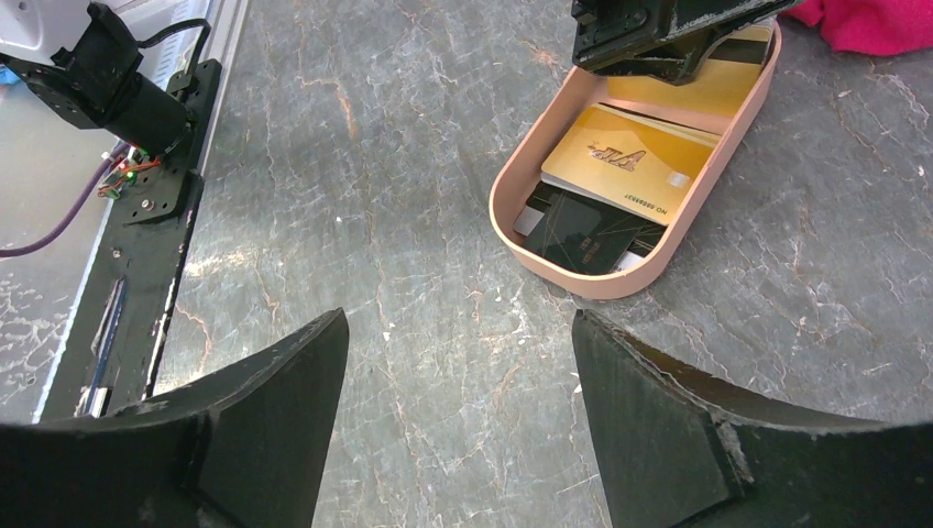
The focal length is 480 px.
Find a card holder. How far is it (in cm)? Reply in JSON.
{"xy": [584, 90], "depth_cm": 29.7}
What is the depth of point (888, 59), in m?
0.27
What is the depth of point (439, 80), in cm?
39.2
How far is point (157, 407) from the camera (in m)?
0.07
